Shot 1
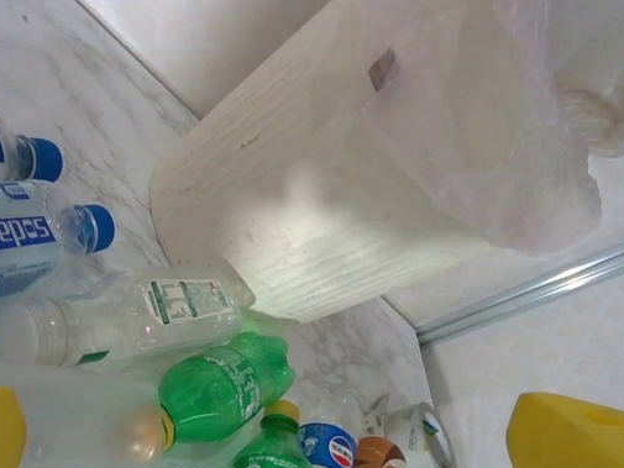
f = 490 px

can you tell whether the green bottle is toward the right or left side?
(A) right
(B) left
(B) left
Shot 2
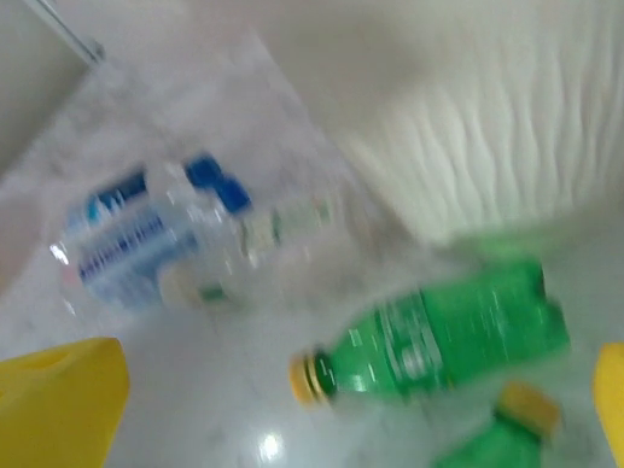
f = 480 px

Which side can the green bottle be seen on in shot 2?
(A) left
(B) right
(B) right
